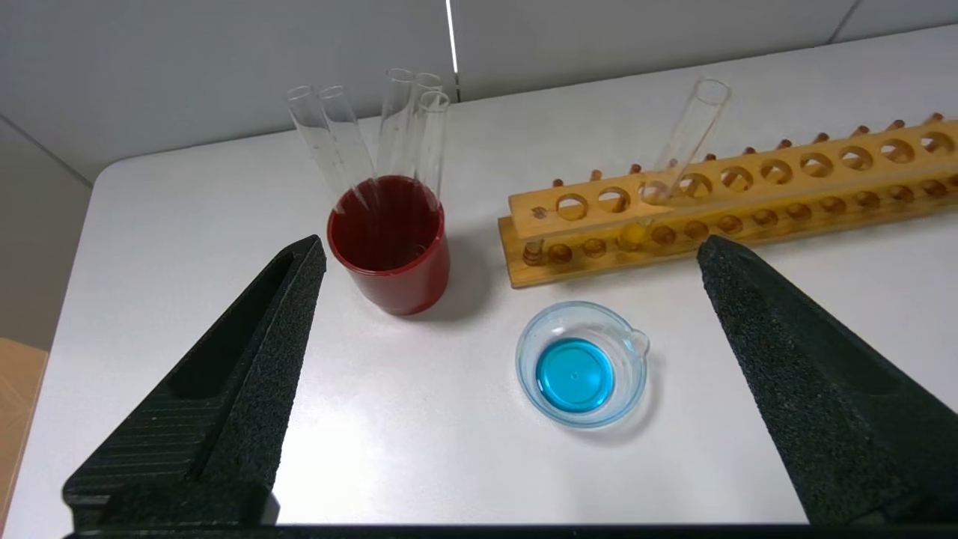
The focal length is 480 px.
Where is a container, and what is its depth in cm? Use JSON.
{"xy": [582, 364], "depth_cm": 37.2}
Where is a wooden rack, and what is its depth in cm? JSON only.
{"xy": [749, 195], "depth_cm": 33.2}
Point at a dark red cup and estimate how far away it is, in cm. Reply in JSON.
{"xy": [391, 243], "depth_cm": 39.6}
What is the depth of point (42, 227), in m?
0.58
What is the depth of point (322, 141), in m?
0.30
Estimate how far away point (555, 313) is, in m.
0.38
